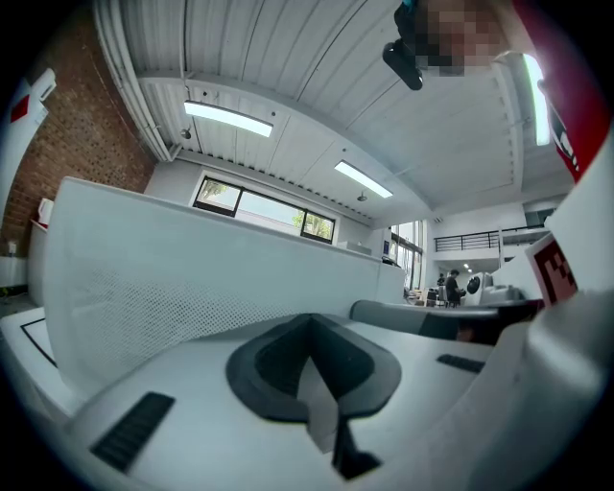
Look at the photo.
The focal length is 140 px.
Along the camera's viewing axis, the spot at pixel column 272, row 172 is 2.8 metres out.
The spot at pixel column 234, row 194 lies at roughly 2.9 metres from the camera.
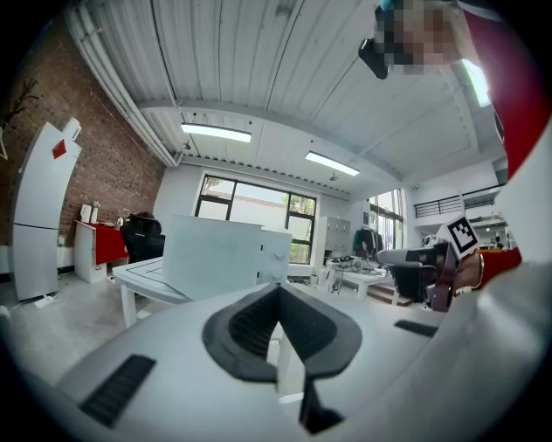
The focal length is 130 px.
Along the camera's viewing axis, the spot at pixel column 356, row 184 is 3.5 metres out.
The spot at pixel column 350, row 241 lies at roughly 4.2 metres from the camera.
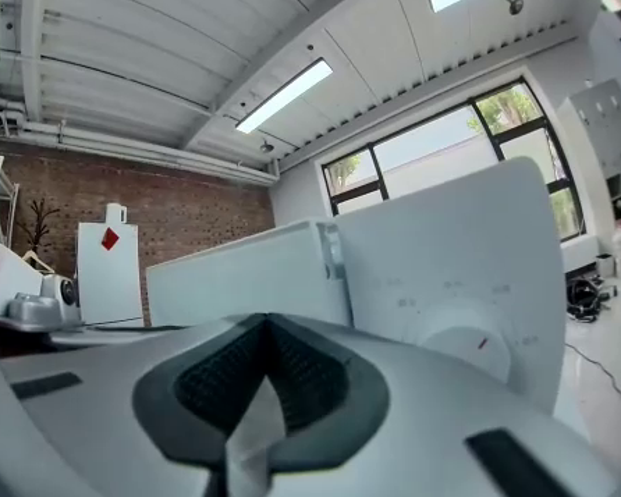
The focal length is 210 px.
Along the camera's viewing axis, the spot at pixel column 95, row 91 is 1.0 metres out.
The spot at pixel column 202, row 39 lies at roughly 1.1 metres from the camera.
